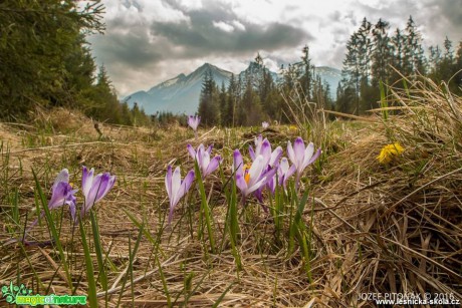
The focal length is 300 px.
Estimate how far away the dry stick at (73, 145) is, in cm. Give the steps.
Edge pixels: (0, 152), (131, 142)
Actual span: about 33.8 cm
Apparent span = sqrt((131 - 0)^2 + (152 - 142)^2) = 131 px
Distance from the camera = focal length * actual span / apparent span = 300 * 33.8 / 131 = 77.4 cm
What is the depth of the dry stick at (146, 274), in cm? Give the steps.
Edge pixels: (98, 296), (188, 238)
Actual span: about 8.3 cm
Apparent span = sqrt((188 - 98)^2 + (296 - 238)^2) = 107 px
Distance from the camera = focal length * actual span / apparent span = 300 * 8.3 / 107 = 23.3 cm
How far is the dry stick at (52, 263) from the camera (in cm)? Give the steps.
Edge pixels: (39, 248), (68, 283)
Actual span: about 3.6 cm
Apparent span = sqrt((68 - 39)^2 + (283 - 248)^2) = 45 px
Distance from the camera = focal length * actual span / apparent span = 300 * 3.6 / 45 = 24.0 cm
